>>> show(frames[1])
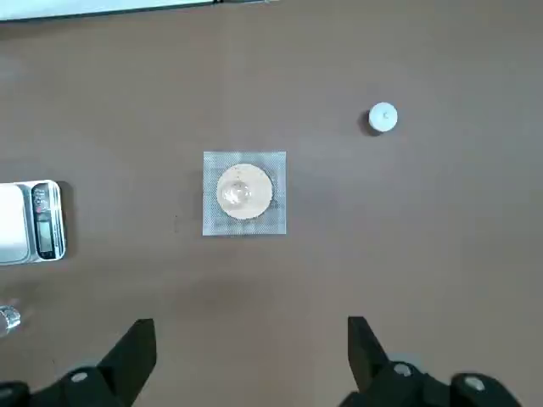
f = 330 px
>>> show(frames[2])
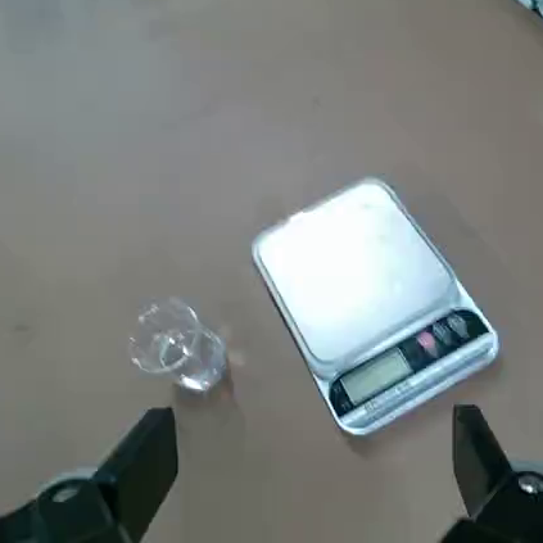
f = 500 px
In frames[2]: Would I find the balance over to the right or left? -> Right.
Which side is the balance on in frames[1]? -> Left.
